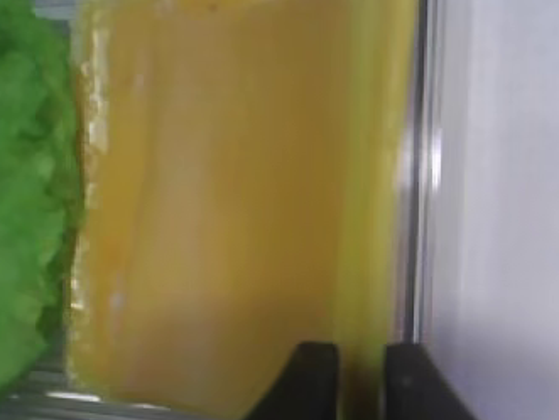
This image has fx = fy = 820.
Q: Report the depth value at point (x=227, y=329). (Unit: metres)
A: That's 0.16 metres.
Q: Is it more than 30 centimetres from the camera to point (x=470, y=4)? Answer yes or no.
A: no
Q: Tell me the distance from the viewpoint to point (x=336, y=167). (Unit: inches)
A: I'd say 5 inches.
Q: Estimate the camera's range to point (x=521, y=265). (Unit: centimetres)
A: Its depth is about 18 centimetres.
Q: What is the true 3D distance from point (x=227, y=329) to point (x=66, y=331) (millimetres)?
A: Somewhere around 44 millimetres.
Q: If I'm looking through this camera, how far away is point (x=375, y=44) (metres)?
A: It's roughly 0.13 metres from the lens.
